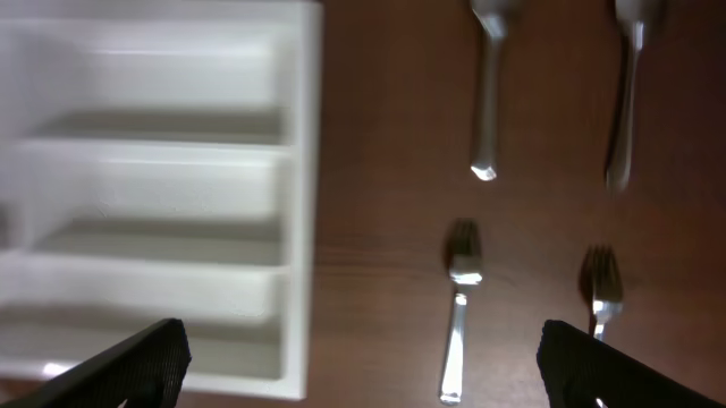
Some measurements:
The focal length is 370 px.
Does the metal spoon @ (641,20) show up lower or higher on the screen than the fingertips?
higher

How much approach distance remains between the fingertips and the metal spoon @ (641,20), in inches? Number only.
10.9

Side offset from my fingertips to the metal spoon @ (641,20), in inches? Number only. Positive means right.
9.3

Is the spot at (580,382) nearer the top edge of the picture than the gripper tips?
no

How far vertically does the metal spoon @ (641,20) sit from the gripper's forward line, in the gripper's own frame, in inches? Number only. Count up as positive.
3.3

